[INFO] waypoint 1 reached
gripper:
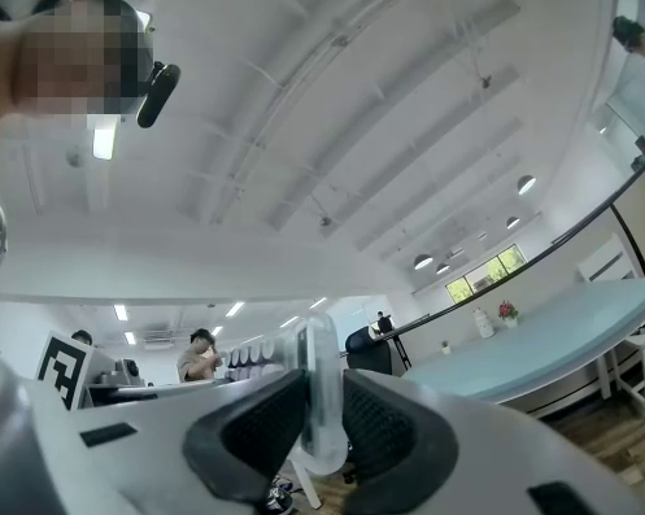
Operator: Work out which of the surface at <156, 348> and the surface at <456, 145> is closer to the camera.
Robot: the surface at <456, 145>
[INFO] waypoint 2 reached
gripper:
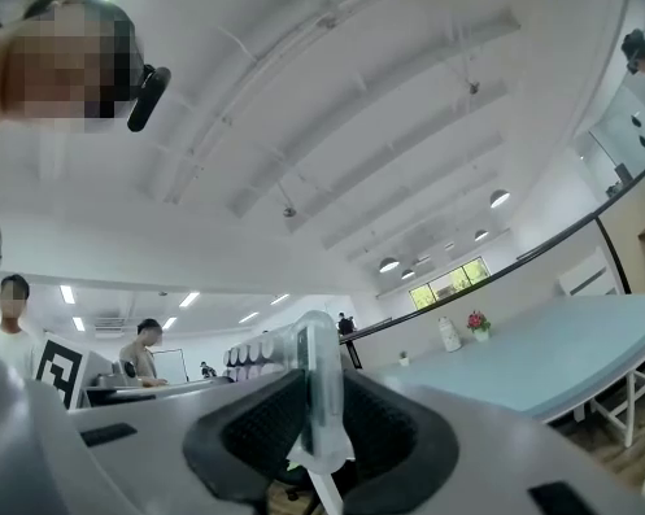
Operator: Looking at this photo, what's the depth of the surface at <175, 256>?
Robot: about 7.0 feet
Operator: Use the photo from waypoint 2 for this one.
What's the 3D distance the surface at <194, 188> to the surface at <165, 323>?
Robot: about 13.8 feet
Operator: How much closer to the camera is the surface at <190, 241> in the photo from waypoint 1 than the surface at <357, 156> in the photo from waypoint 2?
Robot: 3.1 feet
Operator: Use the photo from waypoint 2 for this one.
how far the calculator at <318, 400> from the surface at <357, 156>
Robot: about 12.7 feet
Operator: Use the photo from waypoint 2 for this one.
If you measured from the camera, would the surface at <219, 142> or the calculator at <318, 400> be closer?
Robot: the calculator at <318, 400>
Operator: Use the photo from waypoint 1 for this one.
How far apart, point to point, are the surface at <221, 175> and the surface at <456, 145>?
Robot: about 14.8 feet
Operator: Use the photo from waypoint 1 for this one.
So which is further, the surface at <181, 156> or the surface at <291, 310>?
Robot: the surface at <291, 310>
